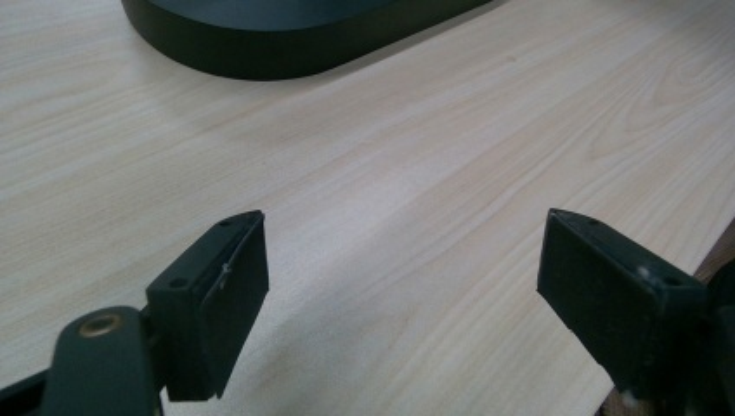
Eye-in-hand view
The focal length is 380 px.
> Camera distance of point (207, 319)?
2.6 inches
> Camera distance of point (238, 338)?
3.2 inches
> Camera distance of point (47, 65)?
7.0 inches
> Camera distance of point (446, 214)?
6.8 inches
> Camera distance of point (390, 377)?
5.3 inches
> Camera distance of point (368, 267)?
6.1 inches
